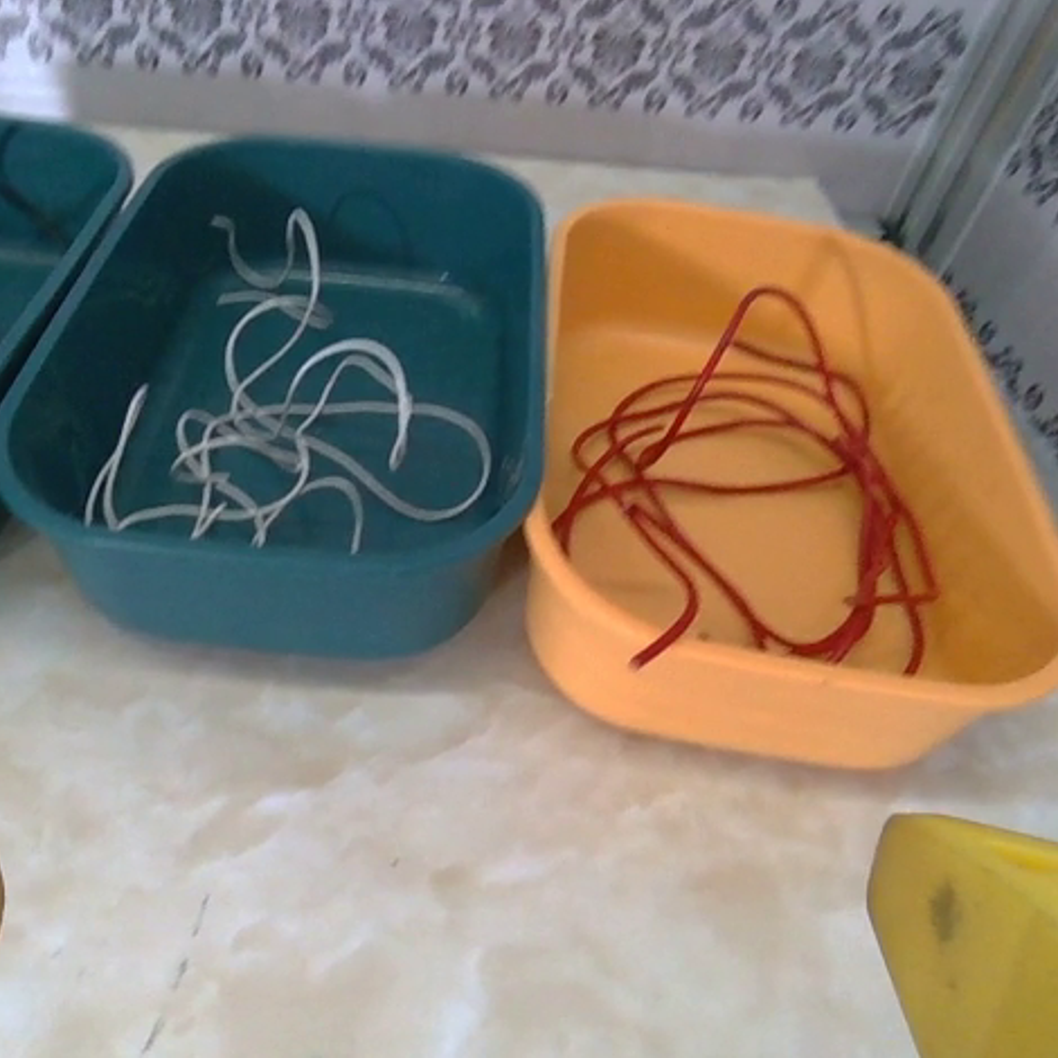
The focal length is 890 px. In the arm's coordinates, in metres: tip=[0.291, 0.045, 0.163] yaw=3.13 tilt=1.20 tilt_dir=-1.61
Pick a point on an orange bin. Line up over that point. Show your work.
Orange bin: pixel (649, 271)
Spot straight below the gripper: below the image
Gap right in the image ≈ 0.108 m
Gap up in the image ≈ 0.321 m
Image right, in the arm's axes = (cos(yaw), sin(yaw)) = (cos(3.13), sin(3.13)) = (-1.000, 0.012)
Image up, in the arm's axes = (-sin(yaw), cos(yaw)) = (-0.012, -1.000)
Move = gap right × image right + gap up × image up = 0.108 × (-1.000, 0.012) + 0.321 × (-0.012, -1.000) = (-0.112, -0.320) m
Goal = tip + move = (0.291, 0.045) + (-0.112, -0.320) = (0.179, -0.275) m
Distance to move = √((-0.112)² + (-0.320)²) = 0.339 m
Already lined up (within 0.02 m)? 0.339 ≥ 0.02, so no
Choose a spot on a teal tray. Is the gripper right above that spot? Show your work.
Teal tray: pixel (428, 237)
Spot straight below the gripper: below the image
Gap right in the image ≈ 0.008 m
Gap up in the image ≈ 0.343 m
Image right, in the arm's axes = (cos(yaw), sin(yaw)) = (cos(3.13), sin(3.13)) = (-1.000, 0.012)
Image up, in the arm's axes = (-sin(yaw), cos(yaw)) = (-0.012, -1.000)
Move = gap right × image right + gap up × image up = 0.008 × (-1.000, 0.012) + 0.343 × (-0.012, -1.000) = (-0.012, -0.343) m
Goal = tip + move = (0.291, 0.045) + (-0.012, -0.343) = (0.279, -0.298) m
Distance to move = √((-0.012)² + (-0.343)²) = 0.343 m
Lined up (within 0.02 m)? 0.343 ≥ 0.02, so no
